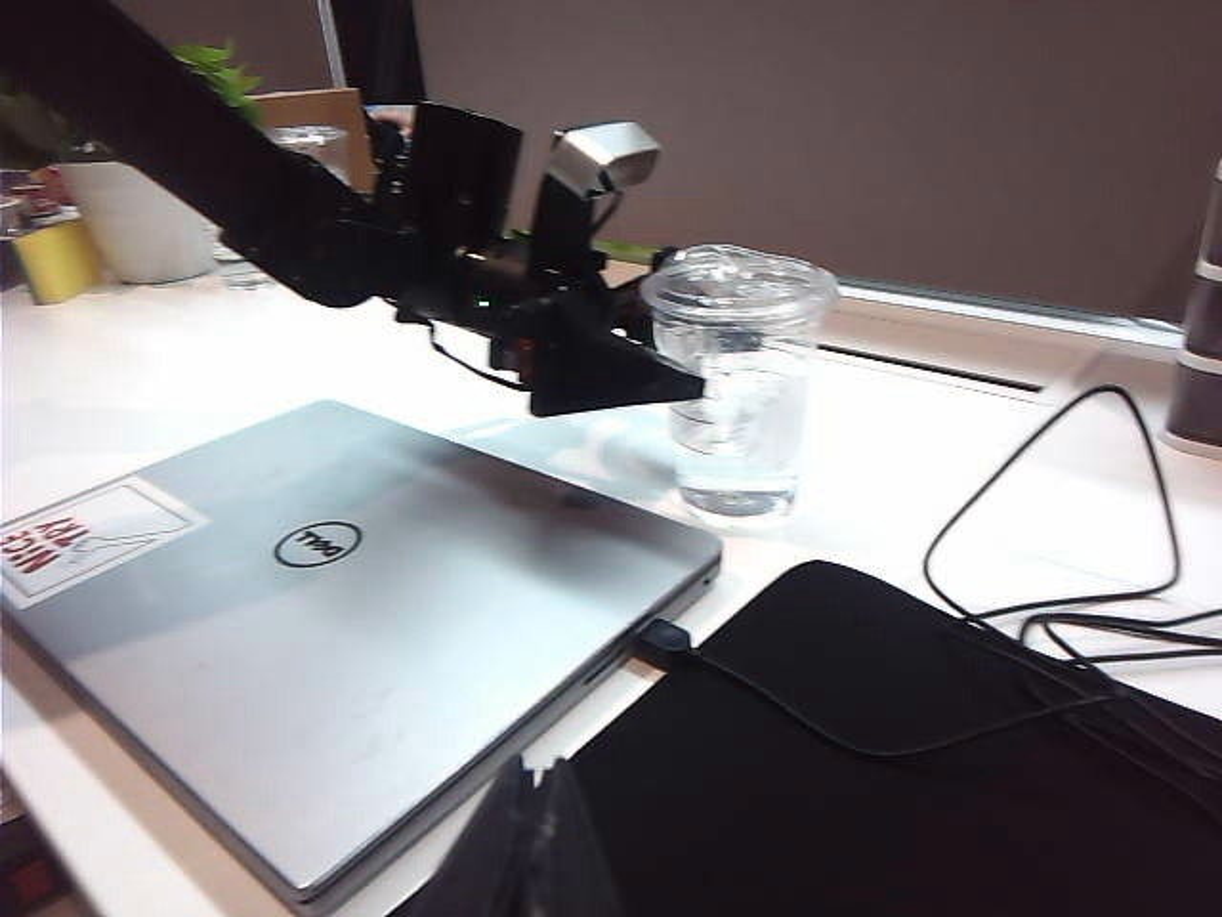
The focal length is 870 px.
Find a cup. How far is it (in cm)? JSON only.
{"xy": [736, 310], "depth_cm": 39.2}
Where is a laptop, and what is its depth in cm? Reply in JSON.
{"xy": [333, 610], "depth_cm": 36.6}
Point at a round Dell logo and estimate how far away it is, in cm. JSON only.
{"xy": [319, 543], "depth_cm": 41.5}
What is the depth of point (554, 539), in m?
0.405
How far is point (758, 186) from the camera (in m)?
0.790
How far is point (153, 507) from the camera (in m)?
0.455
